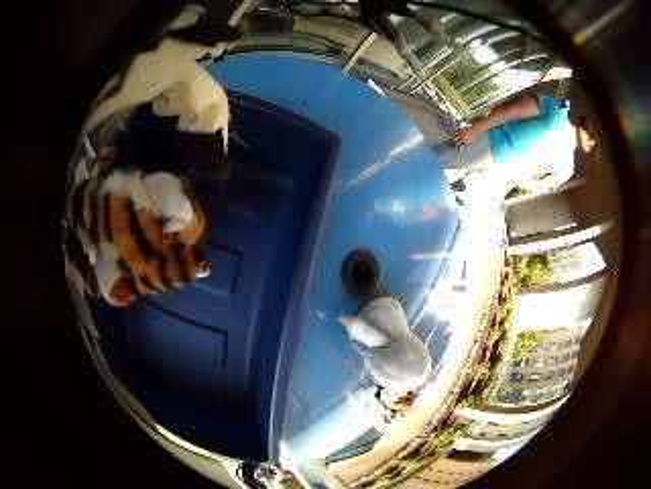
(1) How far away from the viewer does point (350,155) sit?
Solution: The camera is 10.6 inches from point (350,155).
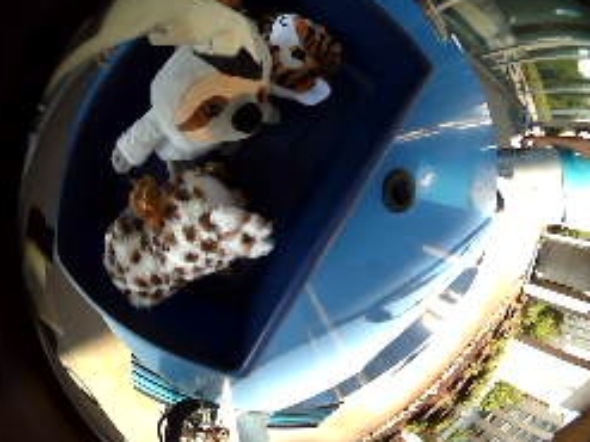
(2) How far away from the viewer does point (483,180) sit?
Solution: The camera is 12.6 inches from point (483,180).
